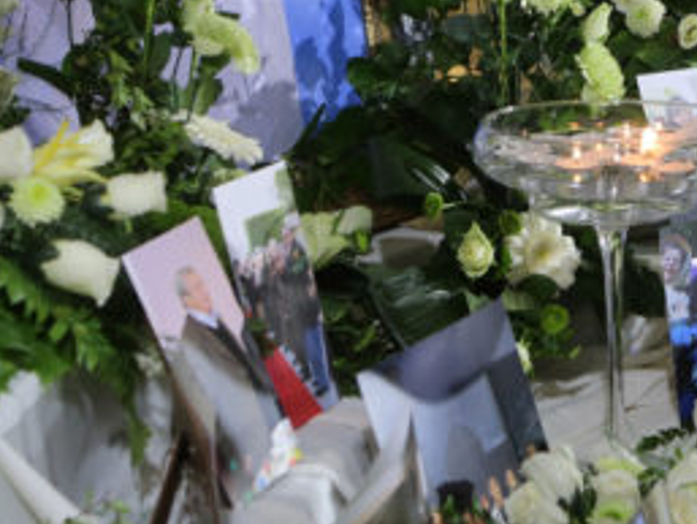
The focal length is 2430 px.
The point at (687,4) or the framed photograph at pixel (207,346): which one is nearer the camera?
framed photograph at pixel (207,346)
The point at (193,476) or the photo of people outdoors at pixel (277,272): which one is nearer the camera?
point at (193,476)
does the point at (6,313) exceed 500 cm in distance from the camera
no
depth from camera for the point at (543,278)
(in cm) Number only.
310.0
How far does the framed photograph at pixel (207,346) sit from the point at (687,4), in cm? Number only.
125.1
